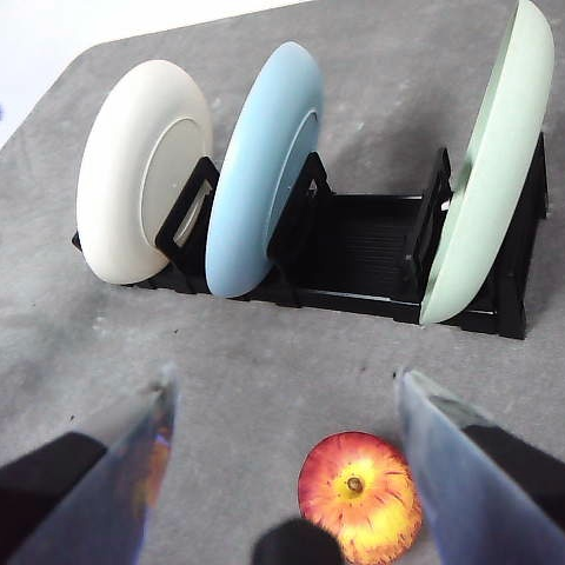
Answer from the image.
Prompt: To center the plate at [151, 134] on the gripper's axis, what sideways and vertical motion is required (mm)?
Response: To line the gripper up with the plate at [151, 134] in its own frame, it should move 107 millimeters to the left and 29 millimeters up.

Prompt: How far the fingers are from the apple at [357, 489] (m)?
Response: Estimated at 0.189 meters.

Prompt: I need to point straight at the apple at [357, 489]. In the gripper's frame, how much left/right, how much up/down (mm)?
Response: It's 38 millimeters to the right and 143 millimeters down in the gripper's frame.

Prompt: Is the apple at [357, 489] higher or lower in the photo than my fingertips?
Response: The apple at [357, 489] is lower in the photo.

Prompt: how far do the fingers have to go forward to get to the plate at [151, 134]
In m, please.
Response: 0.314 meters ahead.

